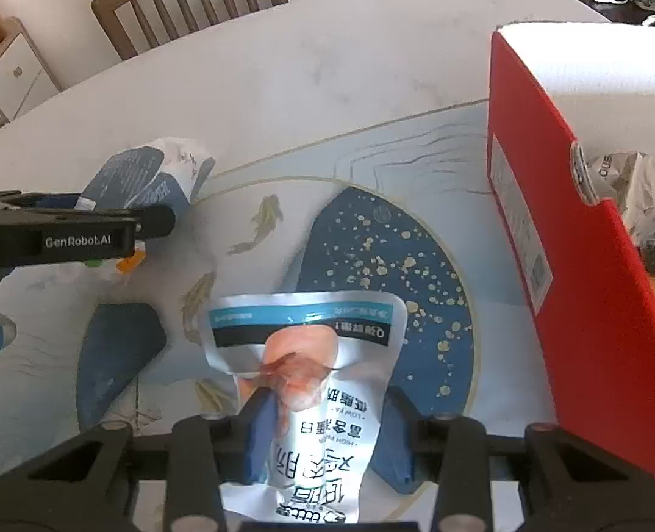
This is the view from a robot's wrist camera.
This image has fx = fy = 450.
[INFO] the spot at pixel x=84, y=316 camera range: 0.239 metres
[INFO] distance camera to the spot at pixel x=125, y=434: 0.079 metres
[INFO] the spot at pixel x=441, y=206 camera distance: 0.230 metres
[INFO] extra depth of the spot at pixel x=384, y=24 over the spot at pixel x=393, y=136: 0.094 metres
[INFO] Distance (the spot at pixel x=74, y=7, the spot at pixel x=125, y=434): 1.155 metres
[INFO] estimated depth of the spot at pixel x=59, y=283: 0.261 metres
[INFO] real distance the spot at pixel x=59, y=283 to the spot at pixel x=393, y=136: 0.232 metres
